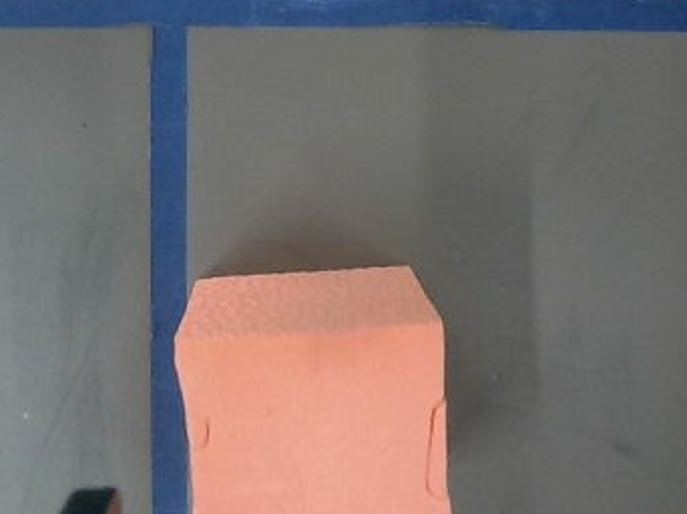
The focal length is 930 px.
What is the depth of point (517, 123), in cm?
25.6
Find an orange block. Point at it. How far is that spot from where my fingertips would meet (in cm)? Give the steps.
Where the fingertips would meet: pixel (401, 505), depth ≈ 16.0 cm
Orange block: pixel (312, 372), depth ≈ 20.3 cm
Forward = object depth − fingertip depth = 20.3 − 16.0 = 4.3 cm
Right of the fingertips ≈ -1.6 cm
Down from the fingertips ≈ -1.4 cm
Total distance = √(forward² + right² + down²) = √(4.3² + (-1.6)² + (-1.4)²) = 4.8 cm
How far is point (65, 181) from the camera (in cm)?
25.2
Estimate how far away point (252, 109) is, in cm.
25.2
